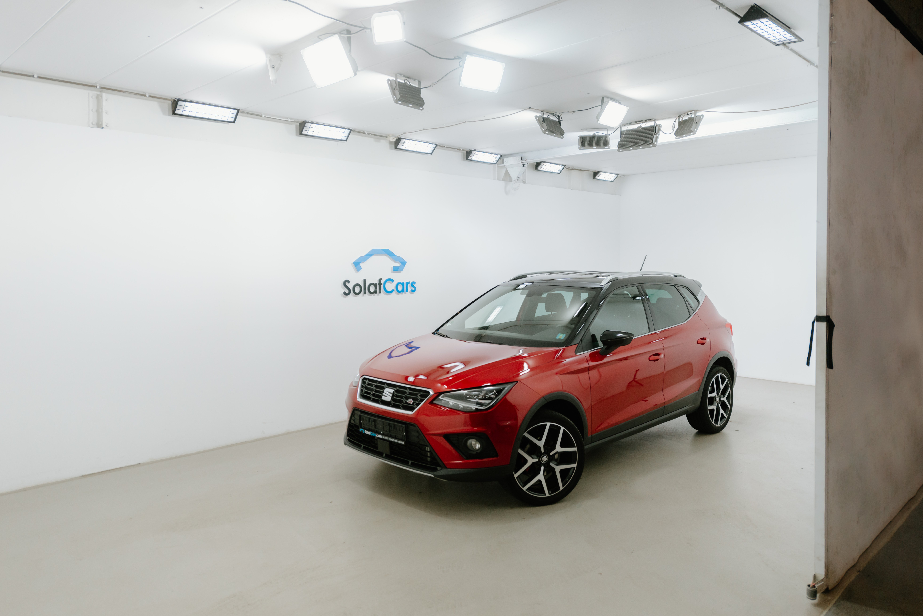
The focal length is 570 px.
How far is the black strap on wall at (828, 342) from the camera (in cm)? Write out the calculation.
Opposite edges: (816, 315), (809, 365)
Real size ≈ 21.8 cm
Apparent size = √((816 − 809)² + (365 − 315)²) = 50 px
Distance from the camera = focal length × real size ÷ apparent size = 570 × 21.8 ÷ 50 = 248.5 cm
